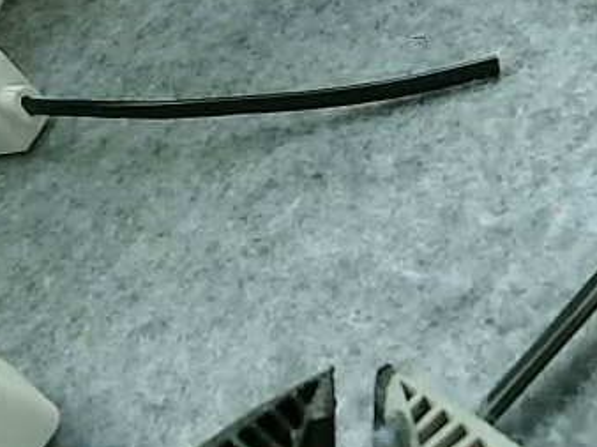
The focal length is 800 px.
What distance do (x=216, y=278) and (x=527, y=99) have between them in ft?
0.266

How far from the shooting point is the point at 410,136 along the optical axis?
18.6 centimetres

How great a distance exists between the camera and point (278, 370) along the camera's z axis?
0.514 feet

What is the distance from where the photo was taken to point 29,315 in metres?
0.195

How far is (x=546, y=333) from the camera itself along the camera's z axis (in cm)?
13.2

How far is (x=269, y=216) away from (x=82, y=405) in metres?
0.058

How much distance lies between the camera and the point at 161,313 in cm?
17.9

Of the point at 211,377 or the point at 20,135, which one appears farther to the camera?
the point at 20,135

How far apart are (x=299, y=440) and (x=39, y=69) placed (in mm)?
201

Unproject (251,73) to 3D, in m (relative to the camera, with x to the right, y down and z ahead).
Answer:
(-0.013, -0.041, 0.227)

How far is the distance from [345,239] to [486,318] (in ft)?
0.130

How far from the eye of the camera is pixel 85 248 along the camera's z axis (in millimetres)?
204

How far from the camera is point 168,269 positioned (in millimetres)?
188

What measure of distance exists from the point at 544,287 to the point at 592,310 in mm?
15

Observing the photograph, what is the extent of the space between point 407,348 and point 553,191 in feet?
0.148

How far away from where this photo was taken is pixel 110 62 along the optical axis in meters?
0.258

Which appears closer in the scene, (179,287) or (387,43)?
(179,287)

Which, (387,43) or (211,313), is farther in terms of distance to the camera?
(387,43)

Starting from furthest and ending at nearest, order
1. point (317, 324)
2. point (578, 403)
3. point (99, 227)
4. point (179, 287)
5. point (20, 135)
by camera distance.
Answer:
point (20, 135) → point (99, 227) → point (179, 287) → point (317, 324) → point (578, 403)

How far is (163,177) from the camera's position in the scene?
8.30 inches

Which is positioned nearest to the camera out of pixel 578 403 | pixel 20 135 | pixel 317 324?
pixel 578 403

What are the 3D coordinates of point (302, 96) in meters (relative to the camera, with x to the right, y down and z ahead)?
(0.001, -0.031, 0.197)

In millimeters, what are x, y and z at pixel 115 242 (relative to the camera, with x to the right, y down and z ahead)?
(-45, 5, 201)
